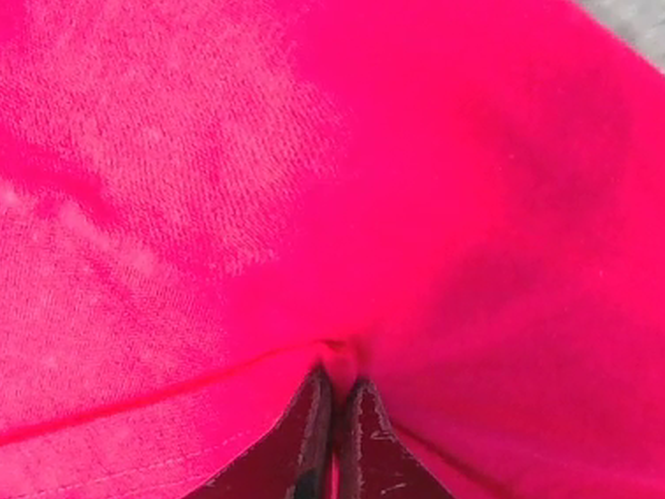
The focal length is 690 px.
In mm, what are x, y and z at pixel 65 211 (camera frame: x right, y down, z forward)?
(-55, -8, 146)

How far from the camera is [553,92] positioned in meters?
0.135

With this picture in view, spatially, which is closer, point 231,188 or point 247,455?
point 247,455

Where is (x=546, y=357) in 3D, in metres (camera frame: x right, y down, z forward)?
(0.049, 0.025, 0.153)

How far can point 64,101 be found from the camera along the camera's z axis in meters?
0.139

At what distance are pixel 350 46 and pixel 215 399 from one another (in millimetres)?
81

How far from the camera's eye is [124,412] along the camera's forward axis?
0.515ft

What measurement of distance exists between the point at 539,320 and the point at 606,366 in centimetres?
2.0

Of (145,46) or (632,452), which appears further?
(632,452)

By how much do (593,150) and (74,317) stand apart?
115mm

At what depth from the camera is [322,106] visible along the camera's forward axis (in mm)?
138

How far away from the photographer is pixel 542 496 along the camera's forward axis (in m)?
0.163

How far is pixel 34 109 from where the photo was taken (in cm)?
13.9

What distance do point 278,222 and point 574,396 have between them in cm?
7.9

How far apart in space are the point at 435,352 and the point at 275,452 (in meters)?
0.064

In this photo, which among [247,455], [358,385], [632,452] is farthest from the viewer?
[632,452]

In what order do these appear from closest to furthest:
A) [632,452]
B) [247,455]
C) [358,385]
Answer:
[247,455] → [358,385] → [632,452]

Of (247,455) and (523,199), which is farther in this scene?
(523,199)

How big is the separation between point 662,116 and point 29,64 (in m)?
0.124

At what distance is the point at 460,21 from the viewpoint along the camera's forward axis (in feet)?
0.435

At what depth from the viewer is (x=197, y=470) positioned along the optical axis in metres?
0.159

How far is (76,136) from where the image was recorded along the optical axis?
0.141 metres

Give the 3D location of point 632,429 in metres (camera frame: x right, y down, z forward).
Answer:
(0.072, 0.043, 0.158)
